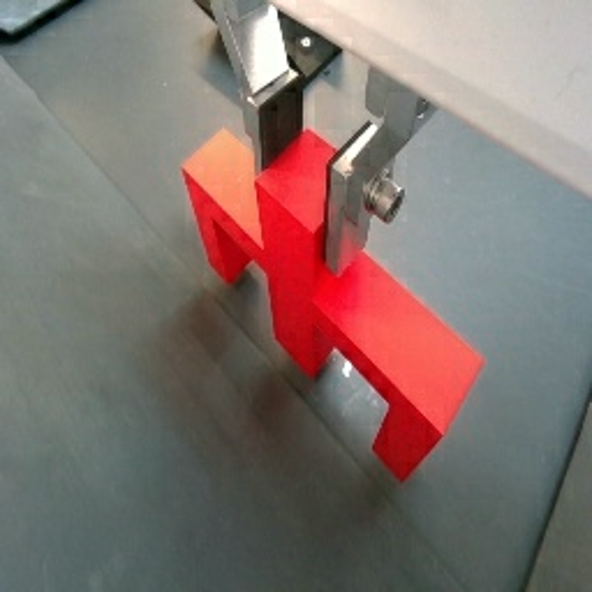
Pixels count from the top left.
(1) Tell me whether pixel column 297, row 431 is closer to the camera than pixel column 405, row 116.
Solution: no
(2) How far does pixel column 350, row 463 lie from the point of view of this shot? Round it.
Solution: It's roughly 20 cm from the lens.
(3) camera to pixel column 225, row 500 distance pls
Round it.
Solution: Around 14 cm.
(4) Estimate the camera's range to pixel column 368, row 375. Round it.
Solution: It's 16 cm away.
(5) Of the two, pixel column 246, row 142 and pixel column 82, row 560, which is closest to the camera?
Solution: I'd say pixel column 82, row 560.
